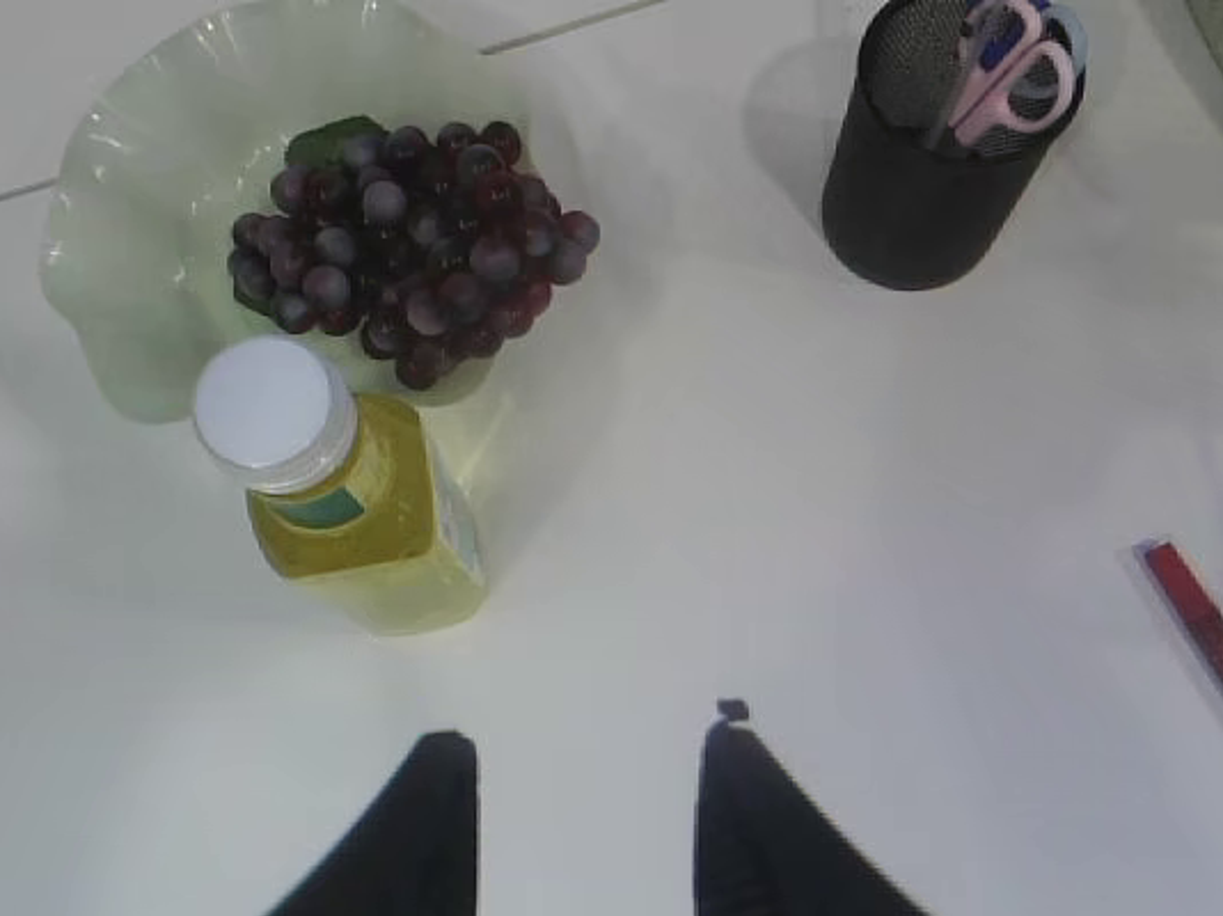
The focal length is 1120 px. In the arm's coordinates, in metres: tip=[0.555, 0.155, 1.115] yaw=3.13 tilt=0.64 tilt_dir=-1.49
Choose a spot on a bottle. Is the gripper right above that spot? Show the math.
Bottle: pixel (346, 491)
Where the gripper would land: (634, 830)
Offset right in the image: about -0.082 m
Offset up in the image: about 0.096 m
Image right, in the arm's axes = (cos(yaw), sin(yaw)) = (cos(3.13), sin(3.13)) = (-1.000, 0.012)
Image up, in the arm's axes = (-sin(yaw), cos(yaw)) = (-0.012, -1.000)
Move = offset right * image right + offset up * image up = -0.082 * (-1.000, 0.012) + 0.096 * (-0.012, -1.000) = (0.081, -0.097) m
Goal = tip + move = (0.555, 0.155) + (0.081, -0.097) = (0.636, 0.058) m
Length of the move = sqrt(0.081^2 + (-0.097)^2) = 0.126 m
Lined up (within 0.02 m)? 0.126 >= 0.02, so no
